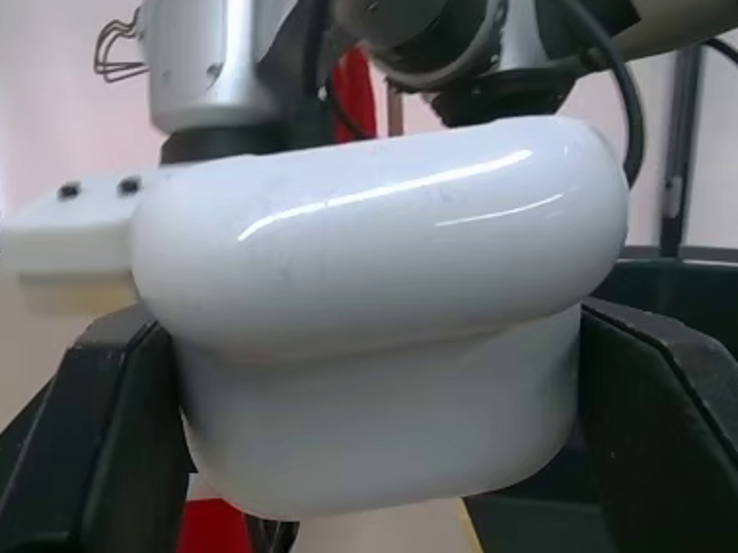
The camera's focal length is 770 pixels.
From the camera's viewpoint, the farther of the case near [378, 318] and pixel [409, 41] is pixel [409, 41].
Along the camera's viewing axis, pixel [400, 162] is 8 centimetres out.
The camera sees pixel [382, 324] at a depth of 8 centimetres.
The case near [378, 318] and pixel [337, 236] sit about 1 centimetre from each other.
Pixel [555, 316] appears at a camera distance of 9 centimetres.
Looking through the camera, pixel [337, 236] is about 8 centimetres away.
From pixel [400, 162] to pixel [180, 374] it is 4 centimetres.
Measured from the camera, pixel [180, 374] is 9 centimetres away.
